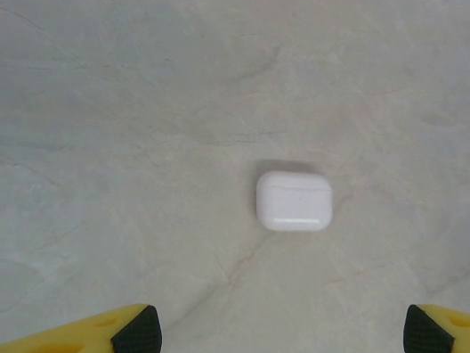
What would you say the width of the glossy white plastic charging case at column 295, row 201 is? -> 6.0cm
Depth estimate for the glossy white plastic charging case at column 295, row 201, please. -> 25.9cm
